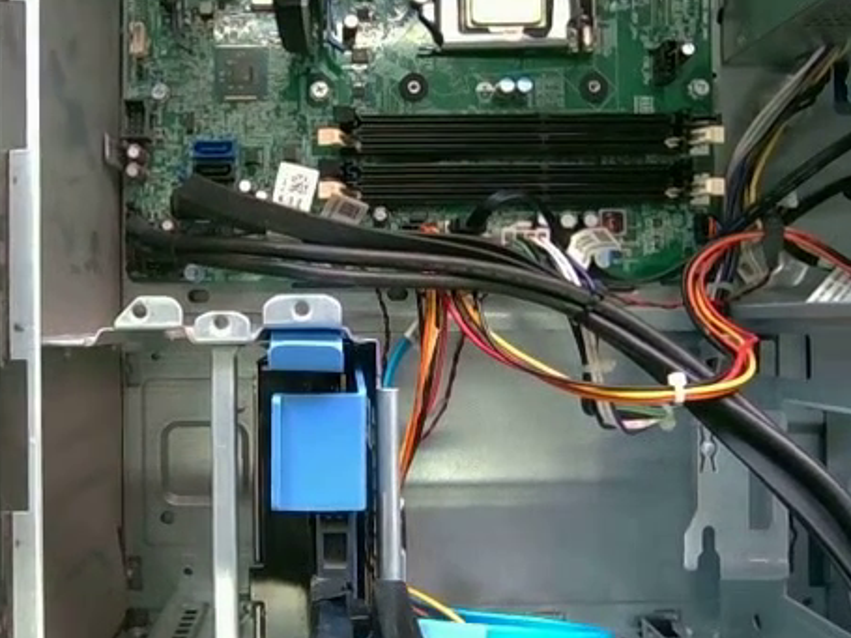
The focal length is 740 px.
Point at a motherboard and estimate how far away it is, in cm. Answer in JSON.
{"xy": [373, 42], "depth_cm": 30.6}
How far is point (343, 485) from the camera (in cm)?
16.4
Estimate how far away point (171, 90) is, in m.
0.305
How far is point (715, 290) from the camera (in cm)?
29.0
